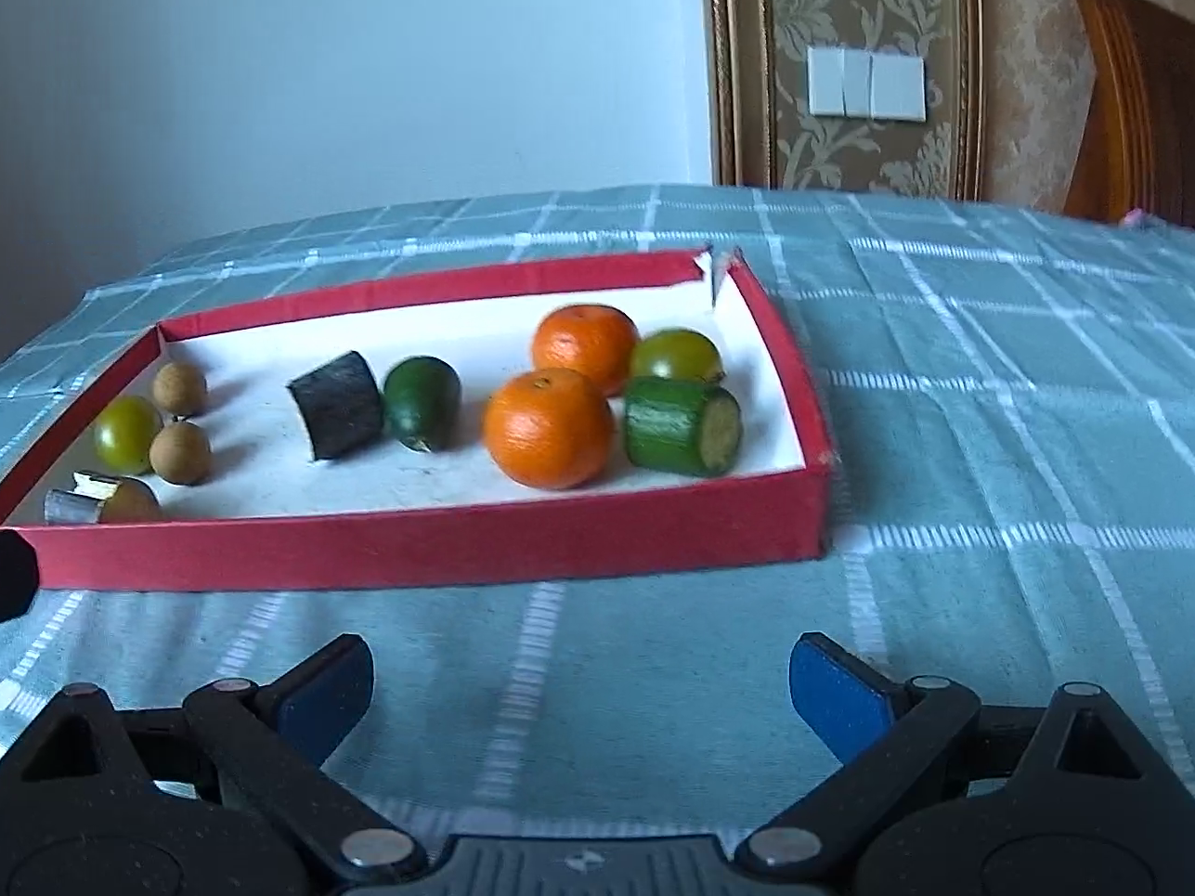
The dark green fruit at pixel 422,388 is roughly 28 mm across.
